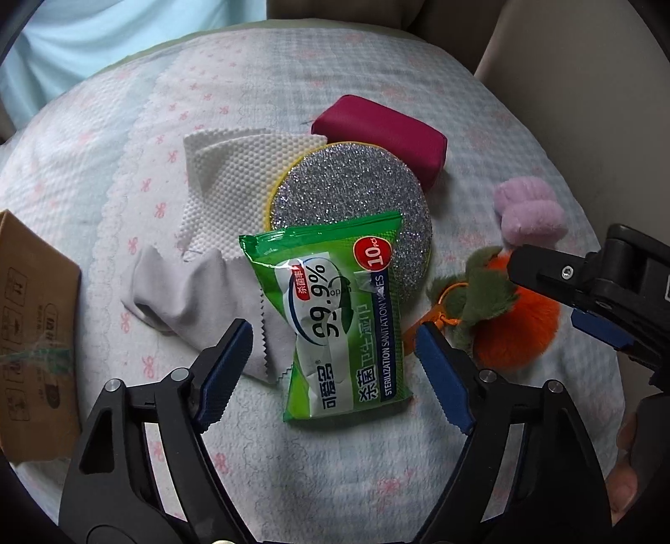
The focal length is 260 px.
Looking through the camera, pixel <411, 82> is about 27.8 centimeters away.
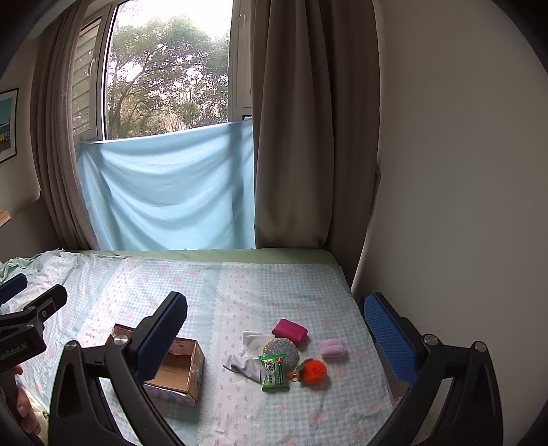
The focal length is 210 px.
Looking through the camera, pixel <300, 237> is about 104.8 centimeters away.
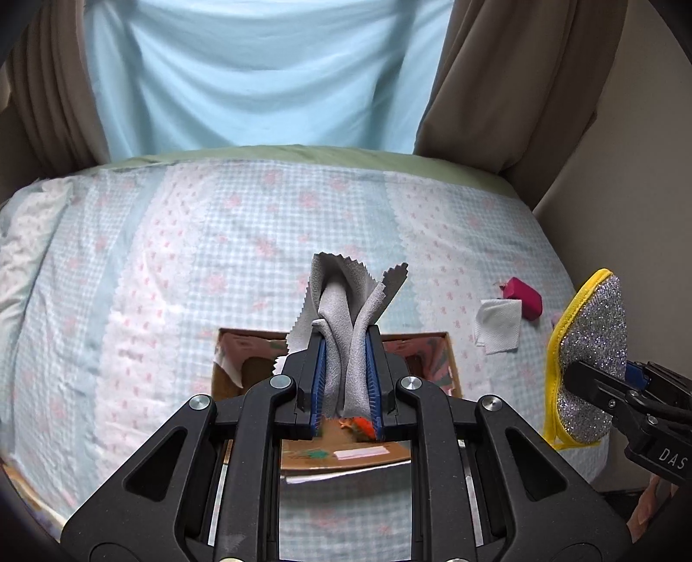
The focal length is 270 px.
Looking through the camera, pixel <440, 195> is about 66.8 centimeters away.
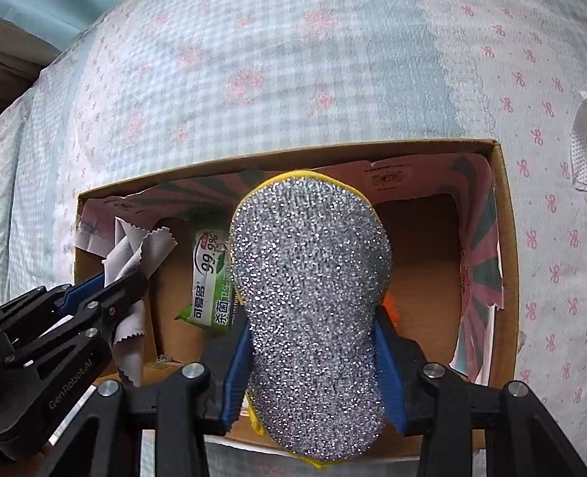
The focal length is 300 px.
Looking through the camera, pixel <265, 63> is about 27.1 centimeters away.
